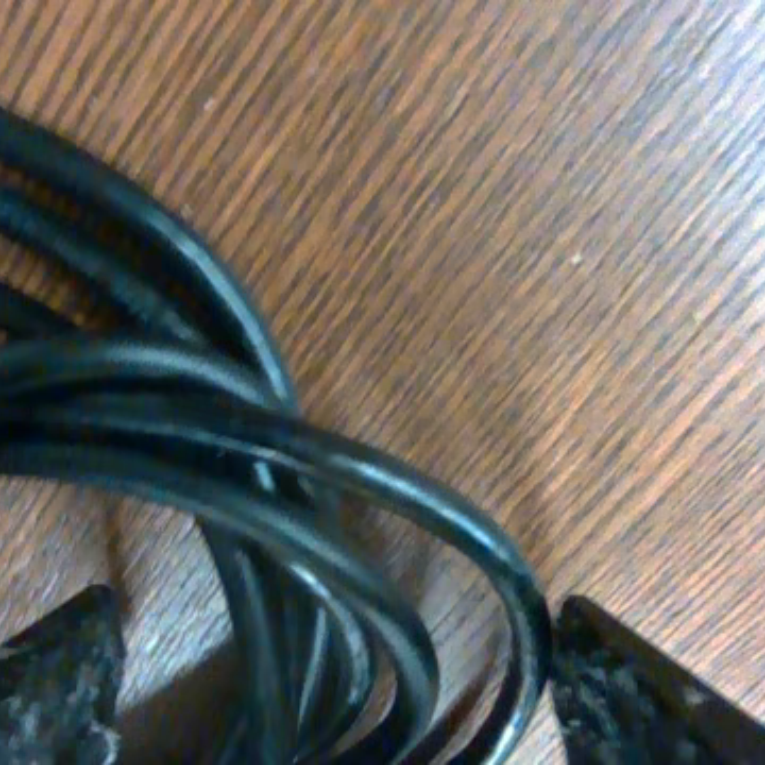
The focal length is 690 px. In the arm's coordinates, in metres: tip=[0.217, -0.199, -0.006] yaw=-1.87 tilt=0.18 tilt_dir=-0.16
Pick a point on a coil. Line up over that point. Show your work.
Coil: at (94, 404)
Where the gripper would land: (343, 627)
Error right in the picture: about -0.029 m
Error up in the picture: about 0.034 m
Picture right, in the arm's axes = (cos(yaw), sin(yaw)) = (cos(-1.87), sin(-1.87)) = (-0.295, -0.956)
Picture up, in the arm's axes = (-sin(yaw), cos(yaw)) = (0.956, -0.295)
Move = error right * picture right + error up * picture up = -0.029 * (-0.295, -0.956) + 0.034 * (0.956, -0.295) = (0.041, 0.018) m
Target = tip + move = (0.217, -0.199) + (0.041, 0.018) = (0.258, -0.181) m
Length of the move = sqrt(0.041^2 + 0.018^2) = 0.045 m
Lined up to begin with (within 0.02 m)? 0.045 >= 0.02, so no
